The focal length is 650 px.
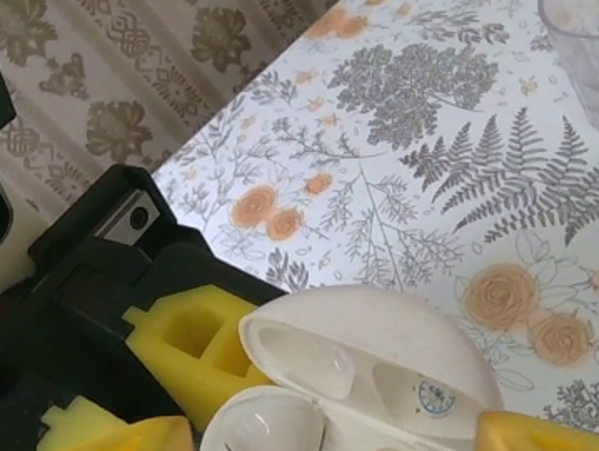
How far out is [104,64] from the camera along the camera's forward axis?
24.70 inches

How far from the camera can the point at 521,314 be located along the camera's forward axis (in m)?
0.335

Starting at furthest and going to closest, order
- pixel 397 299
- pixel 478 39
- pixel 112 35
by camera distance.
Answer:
1. pixel 112 35
2. pixel 478 39
3. pixel 397 299

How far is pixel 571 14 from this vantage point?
1.138ft

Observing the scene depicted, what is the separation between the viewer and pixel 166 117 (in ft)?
2.234

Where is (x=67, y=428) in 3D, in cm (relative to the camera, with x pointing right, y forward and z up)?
(-4.1, 11.9, -3.6)

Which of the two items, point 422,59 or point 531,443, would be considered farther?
point 422,59

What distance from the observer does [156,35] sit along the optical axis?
2.102 feet

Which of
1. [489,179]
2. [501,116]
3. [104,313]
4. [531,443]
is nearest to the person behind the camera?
[531,443]

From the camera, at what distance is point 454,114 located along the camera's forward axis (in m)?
0.450

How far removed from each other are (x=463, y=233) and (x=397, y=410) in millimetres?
296

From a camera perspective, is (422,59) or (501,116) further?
(422,59)

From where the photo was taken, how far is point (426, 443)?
0.101m

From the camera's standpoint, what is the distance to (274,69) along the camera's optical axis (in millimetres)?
614

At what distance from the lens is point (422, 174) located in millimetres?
431

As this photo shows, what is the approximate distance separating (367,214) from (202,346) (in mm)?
307

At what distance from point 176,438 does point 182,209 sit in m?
0.473

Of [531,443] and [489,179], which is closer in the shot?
[531,443]

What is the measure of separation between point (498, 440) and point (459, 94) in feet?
1.334

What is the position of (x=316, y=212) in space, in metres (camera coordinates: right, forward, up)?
(0.012, 0.462, 0.009)

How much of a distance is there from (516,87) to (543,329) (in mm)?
185

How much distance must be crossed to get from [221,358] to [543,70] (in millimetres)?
377

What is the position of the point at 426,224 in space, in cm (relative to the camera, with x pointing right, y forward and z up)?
(7.9, 40.4, 0.1)
